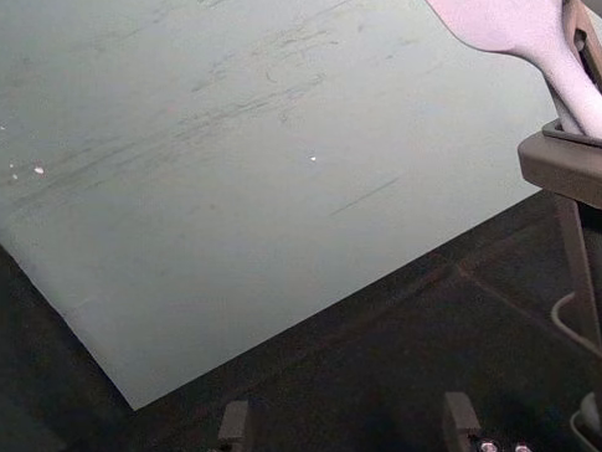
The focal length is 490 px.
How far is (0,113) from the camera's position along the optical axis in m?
0.580

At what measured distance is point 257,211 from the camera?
0.701 meters

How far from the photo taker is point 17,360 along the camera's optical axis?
0.596 m

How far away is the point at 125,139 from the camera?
625 millimetres

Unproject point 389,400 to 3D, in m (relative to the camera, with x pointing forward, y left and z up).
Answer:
(0.319, -0.058, -0.115)

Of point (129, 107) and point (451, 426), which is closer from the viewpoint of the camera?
point (451, 426)

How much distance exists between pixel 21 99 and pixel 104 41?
11.7 cm

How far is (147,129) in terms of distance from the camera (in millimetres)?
628

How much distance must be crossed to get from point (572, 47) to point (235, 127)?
0.532m

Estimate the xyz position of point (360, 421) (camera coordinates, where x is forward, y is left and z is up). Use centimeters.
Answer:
(31.5, -3.9, -12.6)

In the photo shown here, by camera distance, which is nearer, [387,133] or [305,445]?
[305,445]

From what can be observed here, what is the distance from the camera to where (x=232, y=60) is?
63.1cm

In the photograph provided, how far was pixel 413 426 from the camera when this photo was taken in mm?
295

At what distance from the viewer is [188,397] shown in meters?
0.402

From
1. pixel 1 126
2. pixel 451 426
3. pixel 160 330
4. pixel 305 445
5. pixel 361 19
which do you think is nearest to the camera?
pixel 451 426

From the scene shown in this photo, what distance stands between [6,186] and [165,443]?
1.327ft

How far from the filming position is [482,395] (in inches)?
11.53

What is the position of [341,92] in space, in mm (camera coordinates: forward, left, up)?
(682, -58, 187)

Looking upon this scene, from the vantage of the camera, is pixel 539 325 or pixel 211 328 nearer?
pixel 539 325

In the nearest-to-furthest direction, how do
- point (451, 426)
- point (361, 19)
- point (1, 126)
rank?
point (451, 426) < point (1, 126) < point (361, 19)

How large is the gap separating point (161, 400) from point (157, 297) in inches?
11.92

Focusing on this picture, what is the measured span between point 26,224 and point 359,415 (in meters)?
0.503

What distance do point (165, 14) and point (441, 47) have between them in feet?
1.260
